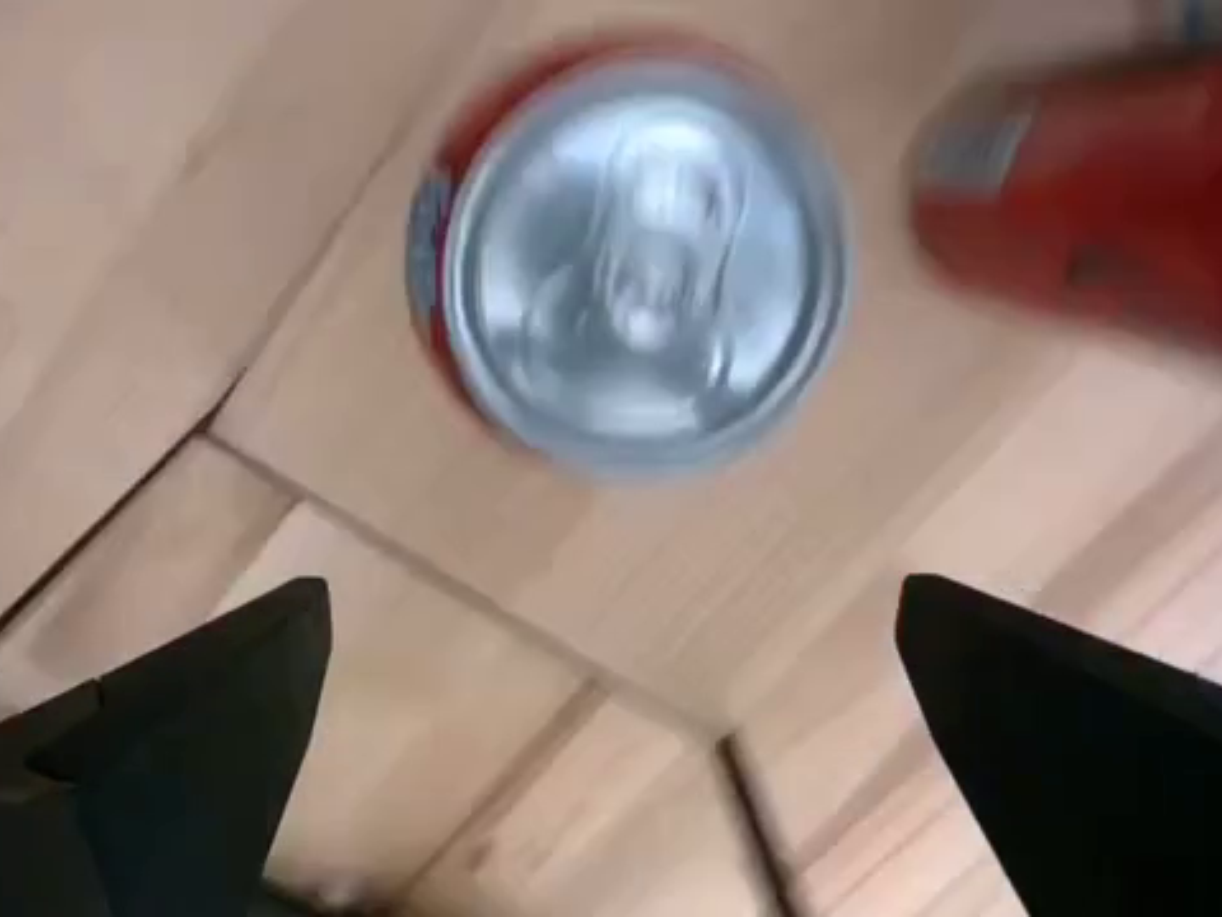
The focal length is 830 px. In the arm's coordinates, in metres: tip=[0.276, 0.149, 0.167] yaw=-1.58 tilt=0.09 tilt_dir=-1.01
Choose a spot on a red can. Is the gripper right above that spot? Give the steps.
Red can: pixel (1139, 192)
Spot straight below the gripper: (562, 418)
Offset right in the picture: about 0.103 m
Offset up in the picture: about 0.052 m
Picture right, in the arm's axes = (cos(yaw), sin(yaw)) = (cos(-1.58), sin(-1.58)) = (-0.009, -1.000)
Picture up, in the arm's axes = (-sin(yaw), cos(yaw)) = (1.000, -0.009)
Move = offset right * picture right + offset up * picture up = 0.103 * (-0.009, -1.000) + 0.052 * (1.000, -0.009) = (0.051, -0.103) m
New position = tip + move = (0.276, 0.149) + (0.051, -0.103) = (0.327, 0.046) m
Distance to move = sqrt(0.051^2 + (-0.103)^2) = 0.115 m
Lined up (within 0.02 m)? 0.115 >= 0.02, so no
